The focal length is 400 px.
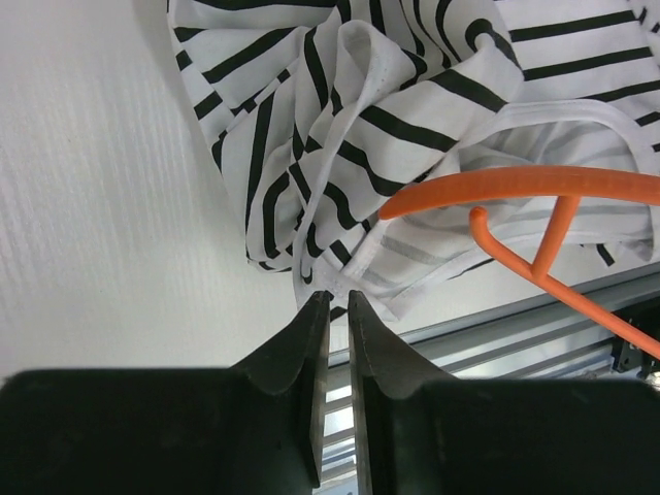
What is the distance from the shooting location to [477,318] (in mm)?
309

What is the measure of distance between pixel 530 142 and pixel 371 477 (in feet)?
0.638

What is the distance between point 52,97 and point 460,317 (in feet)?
0.903

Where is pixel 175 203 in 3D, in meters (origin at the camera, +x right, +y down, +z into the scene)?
(-0.078, -0.022, 0.197)

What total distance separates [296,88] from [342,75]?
0.031 metres

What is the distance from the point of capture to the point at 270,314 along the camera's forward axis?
0.239m

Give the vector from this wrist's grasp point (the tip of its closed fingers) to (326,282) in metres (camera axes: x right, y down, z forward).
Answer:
(-0.005, -0.004, 0.032)

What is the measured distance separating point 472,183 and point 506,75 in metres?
0.037

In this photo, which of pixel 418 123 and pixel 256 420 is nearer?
pixel 256 420

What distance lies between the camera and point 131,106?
0.577ft

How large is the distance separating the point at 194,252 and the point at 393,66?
0.135 meters

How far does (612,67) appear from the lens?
22.7cm

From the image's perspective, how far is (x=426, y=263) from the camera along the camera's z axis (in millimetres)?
190

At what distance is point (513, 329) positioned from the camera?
0.329 meters

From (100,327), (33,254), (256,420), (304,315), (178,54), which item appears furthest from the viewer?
(100,327)

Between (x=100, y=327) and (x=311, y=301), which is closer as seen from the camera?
(x=311, y=301)

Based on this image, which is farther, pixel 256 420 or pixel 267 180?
pixel 267 180

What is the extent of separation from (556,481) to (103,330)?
0.734 feet

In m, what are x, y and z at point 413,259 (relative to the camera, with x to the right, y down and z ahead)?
(0.036, 0.005, 0.188)

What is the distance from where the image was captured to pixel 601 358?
15.36 inches

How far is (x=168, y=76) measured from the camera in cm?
17.7

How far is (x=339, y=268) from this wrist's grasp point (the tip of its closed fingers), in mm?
37

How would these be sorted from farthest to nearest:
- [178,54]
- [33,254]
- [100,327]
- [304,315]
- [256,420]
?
[100,327], [33,254], [178,54], [304,315], [256,420]

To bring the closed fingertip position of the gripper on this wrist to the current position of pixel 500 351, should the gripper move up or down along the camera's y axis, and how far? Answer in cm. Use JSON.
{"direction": "down", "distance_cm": 6.6}

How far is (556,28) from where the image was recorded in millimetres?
207

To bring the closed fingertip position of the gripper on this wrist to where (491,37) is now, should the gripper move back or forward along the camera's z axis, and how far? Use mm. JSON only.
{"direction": "back", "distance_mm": 19}

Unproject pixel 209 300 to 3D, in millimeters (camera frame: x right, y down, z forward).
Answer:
(-69, 29, 221)
